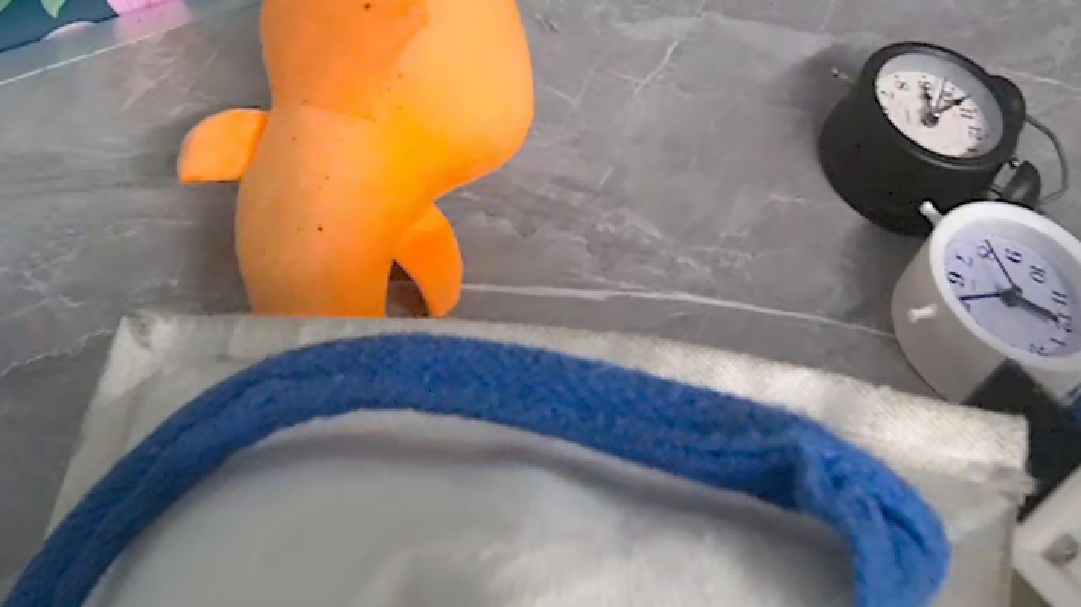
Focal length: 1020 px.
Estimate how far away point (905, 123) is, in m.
0.488
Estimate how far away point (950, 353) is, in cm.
44.6
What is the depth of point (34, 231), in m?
0.448
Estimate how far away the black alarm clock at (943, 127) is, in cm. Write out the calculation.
True span: about 10.1 cm
Opposite edges: (821, 166), (1021, 103)
Span in the image = sqrt((1021 - 821)^2 + (166 - 103)^2) = 210 px
Depth = focal length * true span / span in the image = 1020 * 10.1 / 210 = 49.1 cm
